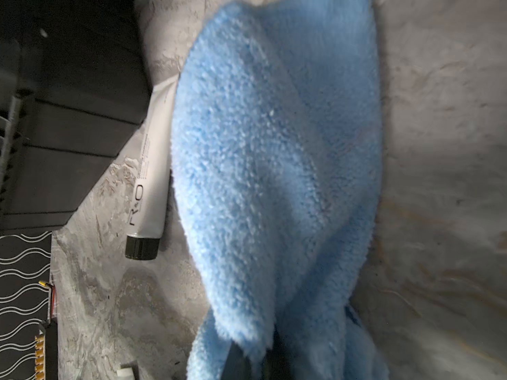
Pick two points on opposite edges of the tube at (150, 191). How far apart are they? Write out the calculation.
Actual span ≈ 15.8 cm
Edges: (139, 259), (170, 78)
Apparent span = √((170 − 139)² + (259 − 78)²) = 184 px
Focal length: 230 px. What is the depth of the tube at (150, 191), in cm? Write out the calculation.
Distance from the camera = focal length × actual span ÷ apparent span = 230 × 15.8 ÷ 184 = 19.8 cm
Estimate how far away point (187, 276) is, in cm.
19.6
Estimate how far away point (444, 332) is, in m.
0.092
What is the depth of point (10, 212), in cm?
33.8
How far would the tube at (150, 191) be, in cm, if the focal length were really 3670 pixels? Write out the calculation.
Distance from the camera = focal length × actual span ÷ apparent span = 3670 × 15.8 ÷ 184 = 315.1 cm
